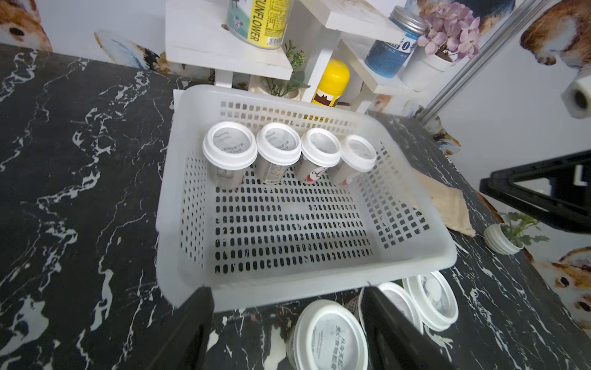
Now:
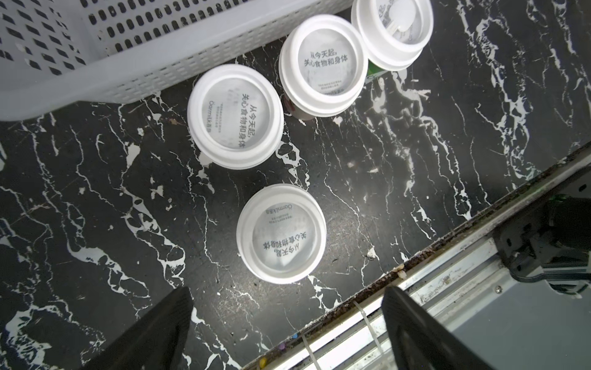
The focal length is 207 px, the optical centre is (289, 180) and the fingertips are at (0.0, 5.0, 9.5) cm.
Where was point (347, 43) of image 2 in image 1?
[404, 302]
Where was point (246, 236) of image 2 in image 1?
out of view
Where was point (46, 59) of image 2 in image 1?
[194, 257]
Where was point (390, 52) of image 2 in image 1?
[434, 319]
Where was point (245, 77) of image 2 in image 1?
[341, 314]
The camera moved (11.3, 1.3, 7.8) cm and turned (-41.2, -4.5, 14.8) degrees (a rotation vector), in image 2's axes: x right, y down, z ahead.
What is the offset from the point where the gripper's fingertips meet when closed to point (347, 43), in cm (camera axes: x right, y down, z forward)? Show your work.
Same point in image 1: (404, 302)
Lens distortion: small
With the camera's turn undone = (404, 302) rotated by (41.2, 4.5, -14.8) degrees = (423, 110)
Shift in x = 423 - 347 = 76 px
Pixels from centre = 423 - 289 = 134 px
Depth = (focal length · move right - pixels from centre · move ahead) / shift = (207 · 11.3 - 134 · 7.8) / 76 = (2339.1 - 1045.2) / 76 = 1293.9 / 76 = 17.0 cm
Right of the camera ≈ 4.9 cm
Down from the camera ≈ -10.6 cm
From the fingertips = (right, down, depth) - fingertips = (4.9, -10.6, 17.0) - (0.0, 5.0, 9.5) = (4.9, -15.6, 7.5) cm
Between the fingers? no
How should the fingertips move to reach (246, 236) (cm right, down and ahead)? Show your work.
Same point in image 1: out of view, so can't triangulate
Depth ≈ 15.4 cm
Right of the camera ≈ -3.2 cm
Down from the camera ≈ 3.9 cm
From the fingertips = (right, down, depth) - fingertips = (-3.2, 3.9, 15.4) - (0.0, 5.0, 9.5) = (-3.2, -1.1, 5.9) cm
Between the fingers? no
